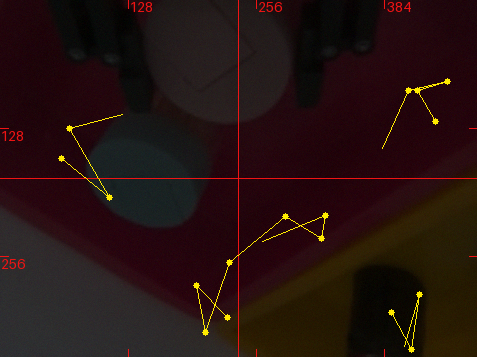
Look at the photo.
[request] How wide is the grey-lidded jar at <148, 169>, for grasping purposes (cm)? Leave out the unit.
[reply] 4.4
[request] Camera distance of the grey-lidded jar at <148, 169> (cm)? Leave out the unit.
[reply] 18.5
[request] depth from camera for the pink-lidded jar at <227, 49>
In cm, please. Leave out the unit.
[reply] 13.6
